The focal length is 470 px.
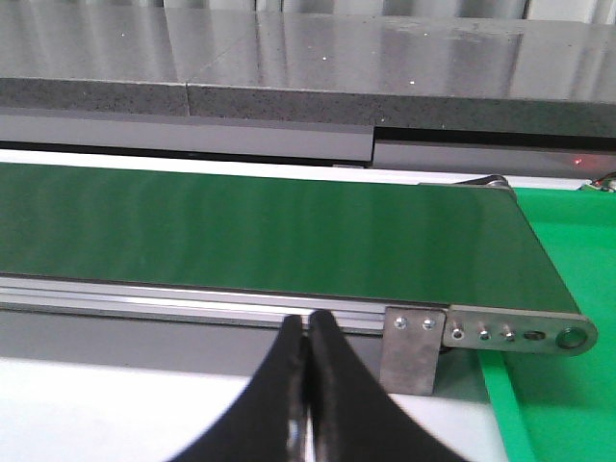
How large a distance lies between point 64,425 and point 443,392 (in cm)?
22.9

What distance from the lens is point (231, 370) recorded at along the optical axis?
12.38 inches

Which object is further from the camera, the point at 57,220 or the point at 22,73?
the point at 22,73

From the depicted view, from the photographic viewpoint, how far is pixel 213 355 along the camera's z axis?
32.2 centimetres

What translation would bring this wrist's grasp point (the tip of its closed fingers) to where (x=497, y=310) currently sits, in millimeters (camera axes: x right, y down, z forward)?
(103, 18, 147)

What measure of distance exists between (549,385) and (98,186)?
0.36 m

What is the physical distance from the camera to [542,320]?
26.0 centimetres

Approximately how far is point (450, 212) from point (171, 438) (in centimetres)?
24.1

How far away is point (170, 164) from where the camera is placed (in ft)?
1.91

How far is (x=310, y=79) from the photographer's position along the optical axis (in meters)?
0.57

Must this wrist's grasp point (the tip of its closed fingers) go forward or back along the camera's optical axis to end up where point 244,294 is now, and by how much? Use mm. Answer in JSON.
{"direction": "forward", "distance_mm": 160}

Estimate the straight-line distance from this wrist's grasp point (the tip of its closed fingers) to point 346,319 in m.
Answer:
0.17

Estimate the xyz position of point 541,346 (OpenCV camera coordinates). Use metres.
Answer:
(0.132, 0.071, 0.267)

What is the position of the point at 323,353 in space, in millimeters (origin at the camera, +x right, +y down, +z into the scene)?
(4, 26, 91)

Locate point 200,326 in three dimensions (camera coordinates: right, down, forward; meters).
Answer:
(-0.072, 0.074, 0.327)

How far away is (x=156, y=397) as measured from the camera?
11.66 inches

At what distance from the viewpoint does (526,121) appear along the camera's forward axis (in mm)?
524

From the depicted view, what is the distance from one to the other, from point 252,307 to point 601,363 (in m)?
0.24

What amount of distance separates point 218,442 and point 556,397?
29.7 centimetres

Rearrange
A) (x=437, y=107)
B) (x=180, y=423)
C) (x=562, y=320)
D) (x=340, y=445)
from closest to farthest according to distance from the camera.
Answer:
(x=340, y=445), (x=562, y=320), (x=180, y=423), (x=437, y=107)

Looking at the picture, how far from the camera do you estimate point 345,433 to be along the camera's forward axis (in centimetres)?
6.7

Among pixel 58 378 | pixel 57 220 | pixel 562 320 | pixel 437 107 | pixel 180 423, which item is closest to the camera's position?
pixel 562 320

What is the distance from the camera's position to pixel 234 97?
1.775 ft

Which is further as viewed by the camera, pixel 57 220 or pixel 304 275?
pixel 57 220

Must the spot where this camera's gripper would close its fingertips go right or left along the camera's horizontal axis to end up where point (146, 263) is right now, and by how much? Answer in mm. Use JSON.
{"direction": "left", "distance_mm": 102}

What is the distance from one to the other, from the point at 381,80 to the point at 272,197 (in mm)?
277

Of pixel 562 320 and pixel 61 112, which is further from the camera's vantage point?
pixel 61 112
